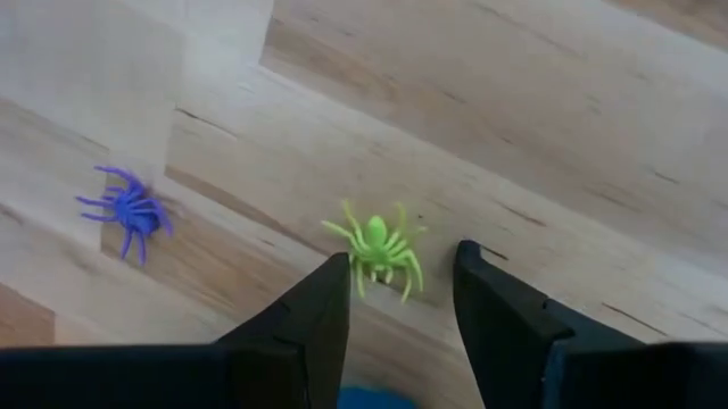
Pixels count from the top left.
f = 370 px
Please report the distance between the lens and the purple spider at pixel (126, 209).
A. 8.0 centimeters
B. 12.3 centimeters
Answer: B
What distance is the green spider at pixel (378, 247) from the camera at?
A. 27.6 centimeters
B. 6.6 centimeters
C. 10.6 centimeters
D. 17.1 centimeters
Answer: C
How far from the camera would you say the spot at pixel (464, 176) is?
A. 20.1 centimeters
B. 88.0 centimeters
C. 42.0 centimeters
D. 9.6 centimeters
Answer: D
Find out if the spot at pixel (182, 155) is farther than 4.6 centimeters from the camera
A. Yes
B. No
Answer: A
